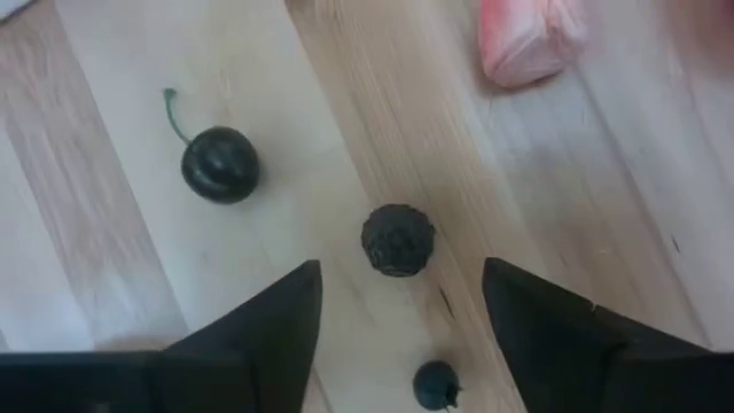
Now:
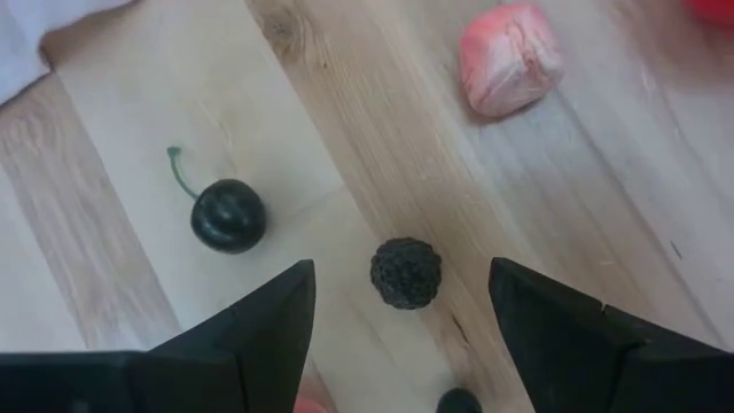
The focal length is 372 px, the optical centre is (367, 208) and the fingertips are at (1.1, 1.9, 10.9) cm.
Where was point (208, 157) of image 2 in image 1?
[203, 102]
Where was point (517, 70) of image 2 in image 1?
[538, 38]
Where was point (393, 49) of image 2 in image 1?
[409, 6]
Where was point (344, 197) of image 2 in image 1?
[342, 157]
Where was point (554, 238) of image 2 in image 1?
[553, 220]
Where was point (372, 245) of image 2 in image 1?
[366, 208]
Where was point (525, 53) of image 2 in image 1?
[549, 19]
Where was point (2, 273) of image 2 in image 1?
out of view
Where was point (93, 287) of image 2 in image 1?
[80, 228]
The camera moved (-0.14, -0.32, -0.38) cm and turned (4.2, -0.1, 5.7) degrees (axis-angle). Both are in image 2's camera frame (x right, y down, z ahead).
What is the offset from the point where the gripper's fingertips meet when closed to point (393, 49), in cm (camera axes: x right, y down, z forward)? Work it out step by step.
Match in image 1: (409, 6)
Lens distortion: small, but there's too little parallax to triangulate reliably
Depth by eye ≈ 13.0 cm
Right of the camera = (x − centre x) × depth ÷ focal length = (393 − 367) × 13.0 ÷ 372 = 0.9 cm
Down from the camera = (y − centre y) × depth ÷ focal length = (49 − 208) × 13.0 ÷ 372 = -5.6 cm
Offset = (right, down, depth) − fingertips = (0.9, -5.6, 13.0) − (1.1, 1.9, 10.9) = (-0.2, -7.5, 2.1) cm
Between the fingers? no
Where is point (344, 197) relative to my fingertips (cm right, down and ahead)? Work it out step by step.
Match in image 1: (342, 157)
Lens distortion: small
With the camera's turn undone = (342, 157) rotated by (-4.2, 0.1, -5.7) degrees = (339, 187)
Shift in y = 187 − 197 = -10 px
Pixels from centre = 187 − 208 = -21 px
Depth = (focal length × move down − pixels from centre × move ahead) ÷ shift = (372 × (-0.32) − (-21) × (-0.38)) ÷ (-10) = (-119.04 − 7.98) ÷ (-10) = -127.02 ÷ (-10) = 12.7 cm
Right of the camera = (x − centre x) × depth ÷ focal length = (344 − 367) × 12.7 ÷ 372 = -0.8 cm
Down from the camera = (y − centre y) × depth ÷ focal length = (197 − 208) × 12.7 ÷ 372 = -0.4 cm
Offset = (right, down, depth) − fingertips = (-0.8, -0.4, 12.7) − (1.1, 1.9, 10.9) = (-1.9, -2.3, 1.8) cm
Between the fingers? no
